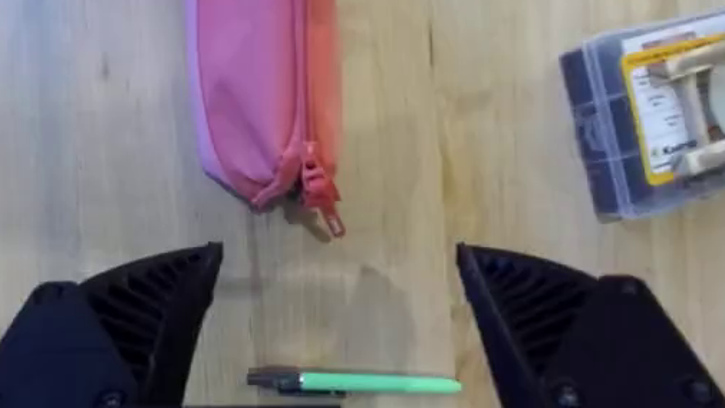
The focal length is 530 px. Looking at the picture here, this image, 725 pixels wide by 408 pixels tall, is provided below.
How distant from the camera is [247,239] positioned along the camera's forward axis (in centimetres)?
32.5

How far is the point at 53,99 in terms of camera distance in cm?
29.1

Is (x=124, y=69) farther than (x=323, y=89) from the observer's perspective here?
Yes

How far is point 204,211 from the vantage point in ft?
1.04

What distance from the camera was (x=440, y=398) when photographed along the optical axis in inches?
14.38

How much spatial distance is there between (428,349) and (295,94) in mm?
203

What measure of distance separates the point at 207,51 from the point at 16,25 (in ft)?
0.37

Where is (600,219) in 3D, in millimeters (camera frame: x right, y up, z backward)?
(182, -12, -413)

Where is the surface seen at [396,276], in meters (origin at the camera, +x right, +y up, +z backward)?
(0.023, -0.049, -0.358)

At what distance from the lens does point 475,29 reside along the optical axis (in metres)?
0.38

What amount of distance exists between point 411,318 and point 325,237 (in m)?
0.08

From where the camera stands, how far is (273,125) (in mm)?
255

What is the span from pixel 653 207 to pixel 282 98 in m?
0.29

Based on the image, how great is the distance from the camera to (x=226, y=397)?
0.32 meters

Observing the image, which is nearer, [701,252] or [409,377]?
[409,377]

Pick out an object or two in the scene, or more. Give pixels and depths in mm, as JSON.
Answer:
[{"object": "green pen", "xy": [358, 382], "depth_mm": 337}]

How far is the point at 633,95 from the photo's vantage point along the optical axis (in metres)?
0.38

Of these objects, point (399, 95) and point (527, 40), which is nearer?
point (399, 95)
